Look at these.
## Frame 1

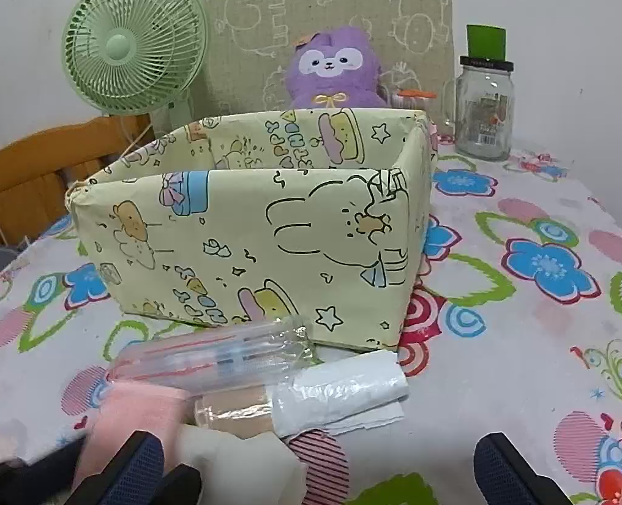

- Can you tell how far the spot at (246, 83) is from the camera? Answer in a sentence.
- Along the camera's viewing axis, the spot at (246, 83) is 61.5 cm out.
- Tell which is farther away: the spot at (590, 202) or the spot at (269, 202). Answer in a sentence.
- Out of the spot at (590, 202) and the spot at (269, 202), the one further from the camera is the spot at (590, 202).
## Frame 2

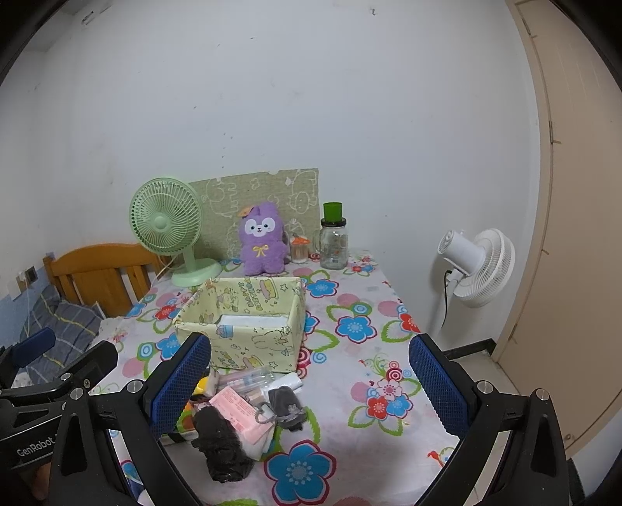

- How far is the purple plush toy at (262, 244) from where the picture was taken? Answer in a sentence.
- The camera is separated from the purple plush toy at (262, 244) by 66.4 cm.
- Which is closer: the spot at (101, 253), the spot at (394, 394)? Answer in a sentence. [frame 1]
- Comparing how far the spot at (101, 253) and the spot at (394, 394) are from the camera, the nearer is the spot at (394, 394).
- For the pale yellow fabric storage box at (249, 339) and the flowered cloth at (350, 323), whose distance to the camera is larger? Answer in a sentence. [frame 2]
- Measured from the camera, the farther of the pale yellow fabric storage box at (249, 339) and the flowered cloth at (350, 323) is the flowered cloth.
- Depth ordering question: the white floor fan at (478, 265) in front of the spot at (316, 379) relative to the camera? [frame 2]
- Nope.
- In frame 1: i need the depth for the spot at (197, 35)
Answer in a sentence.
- The spot at (197, 35) appears at a camera distance of 40.7 cm.
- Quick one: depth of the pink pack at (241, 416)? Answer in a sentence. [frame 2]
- From where the picture was taken, the pink pack at (241, 416) is about 24.9 cm away.
